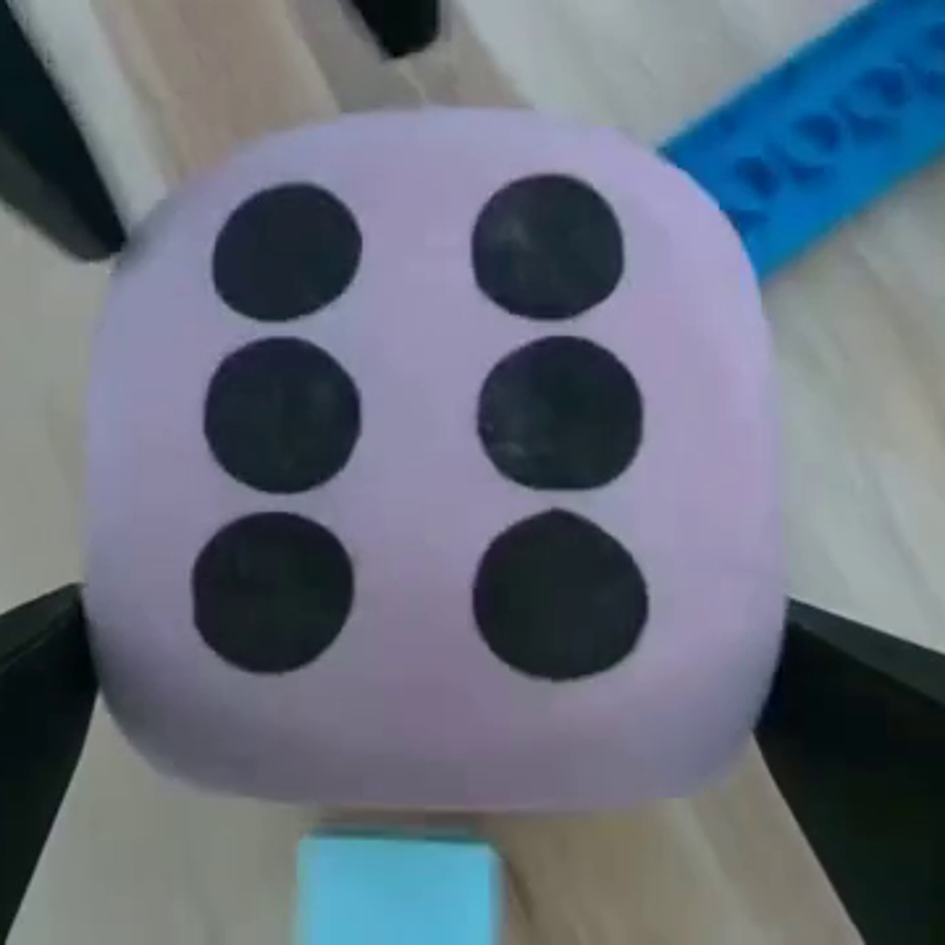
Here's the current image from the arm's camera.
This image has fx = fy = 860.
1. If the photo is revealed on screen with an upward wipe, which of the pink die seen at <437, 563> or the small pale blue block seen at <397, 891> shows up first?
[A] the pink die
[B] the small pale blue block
[B]
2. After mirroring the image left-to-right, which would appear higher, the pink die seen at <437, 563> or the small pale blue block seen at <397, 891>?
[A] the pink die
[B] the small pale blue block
[A]
